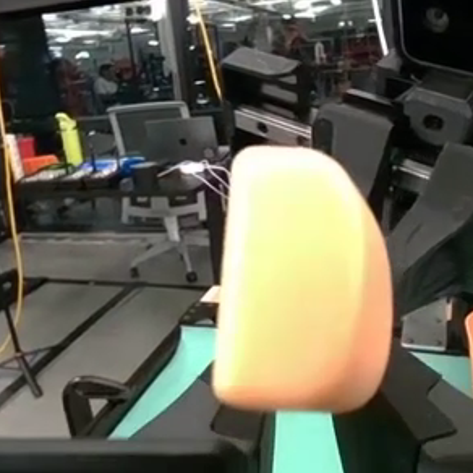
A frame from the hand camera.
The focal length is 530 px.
Q1. Give your best guess for how wide the orange handle seen at (295, 381) is.
A1. 0.02 meters

Q2. The orange handle seen at (295, 381) — depth?
A2. 0.06 meters

Q3. From the image, estimate how long the orange handle seen at (295, 381) really is.
A3. 0.03 meters

